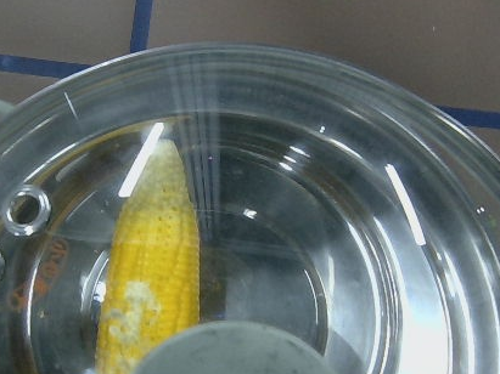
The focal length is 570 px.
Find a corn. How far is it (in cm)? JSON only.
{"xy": [152, 296], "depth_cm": 25.1}
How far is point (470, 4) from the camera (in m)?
0.336
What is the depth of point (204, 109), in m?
0.229
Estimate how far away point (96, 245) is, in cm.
26.9
